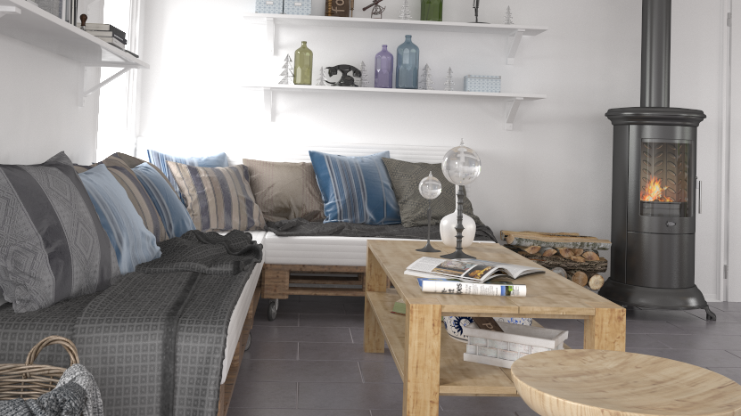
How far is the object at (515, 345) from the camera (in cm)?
239.9
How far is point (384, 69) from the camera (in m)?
4.72
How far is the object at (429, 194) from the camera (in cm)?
327.7
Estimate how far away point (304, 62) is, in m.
4.68
